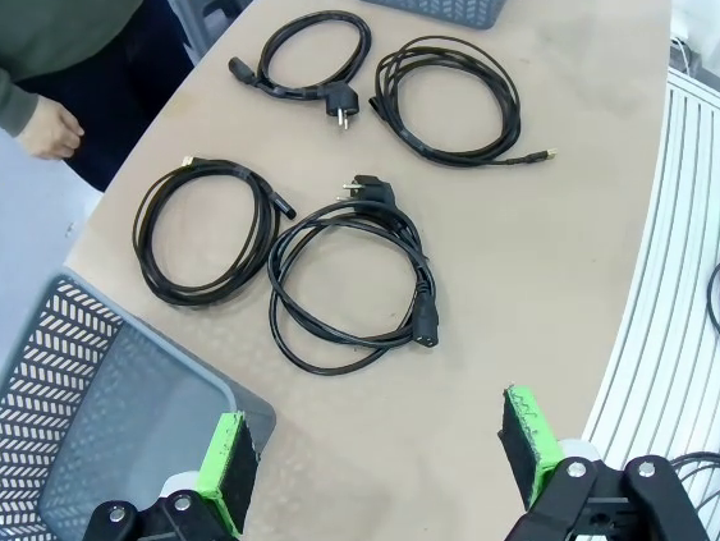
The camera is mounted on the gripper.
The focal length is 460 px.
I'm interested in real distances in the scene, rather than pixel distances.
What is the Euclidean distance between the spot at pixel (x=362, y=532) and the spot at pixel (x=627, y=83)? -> 63.0cm
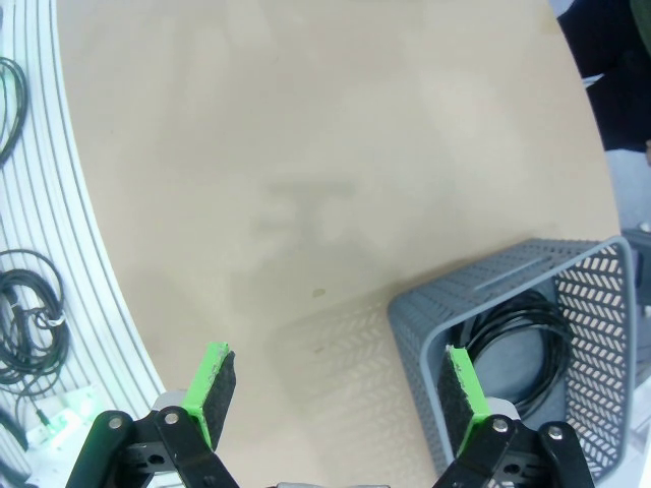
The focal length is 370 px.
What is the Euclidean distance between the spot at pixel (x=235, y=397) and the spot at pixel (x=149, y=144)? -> 26.6cm
